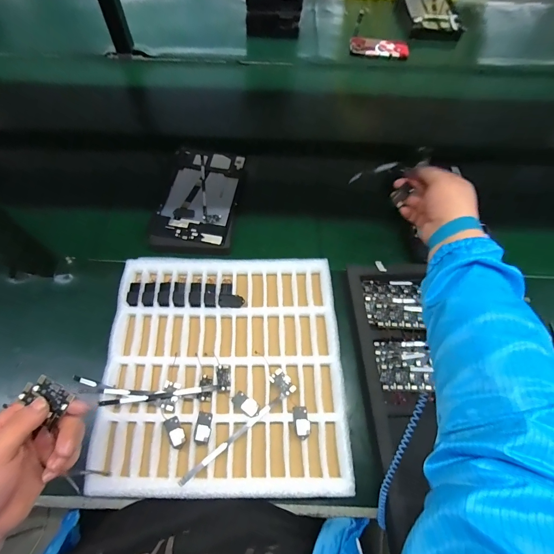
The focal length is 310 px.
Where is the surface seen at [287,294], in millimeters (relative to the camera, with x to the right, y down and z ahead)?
(16, 32, 535)

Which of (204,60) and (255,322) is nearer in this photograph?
(255,322)

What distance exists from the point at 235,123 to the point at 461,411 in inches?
44.18

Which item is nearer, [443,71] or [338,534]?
[338,534]

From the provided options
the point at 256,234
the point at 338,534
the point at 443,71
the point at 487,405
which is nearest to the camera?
the point at 487,405

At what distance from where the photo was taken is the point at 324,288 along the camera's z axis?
1.694 ft

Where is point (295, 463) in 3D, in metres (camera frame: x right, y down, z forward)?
(0.024, 0.251, 0.407)

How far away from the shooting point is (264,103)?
112.5cm

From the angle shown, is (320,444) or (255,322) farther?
(255,322)

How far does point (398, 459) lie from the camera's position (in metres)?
0.41

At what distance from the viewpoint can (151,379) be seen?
443 mm

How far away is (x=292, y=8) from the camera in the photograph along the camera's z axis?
96.2 cm

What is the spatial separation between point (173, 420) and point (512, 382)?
38.1 centimetres

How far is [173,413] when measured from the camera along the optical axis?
1.348 ft

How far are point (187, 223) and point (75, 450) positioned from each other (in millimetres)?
431

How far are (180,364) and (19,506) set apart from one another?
8.73 inches

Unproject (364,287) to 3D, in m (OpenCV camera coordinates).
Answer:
(0.152, 0.021, 0.559)

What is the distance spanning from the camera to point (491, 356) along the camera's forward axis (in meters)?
0.30

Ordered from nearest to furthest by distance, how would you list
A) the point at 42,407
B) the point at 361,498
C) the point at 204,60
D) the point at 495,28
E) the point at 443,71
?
the point at 42,407, the point at 361,498, the point at 204,60, the point at 443,71, the point at 495,28

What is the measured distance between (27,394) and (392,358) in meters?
0.48

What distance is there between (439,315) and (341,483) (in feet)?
0.78

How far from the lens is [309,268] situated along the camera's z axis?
530mm

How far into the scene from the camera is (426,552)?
0.759ft
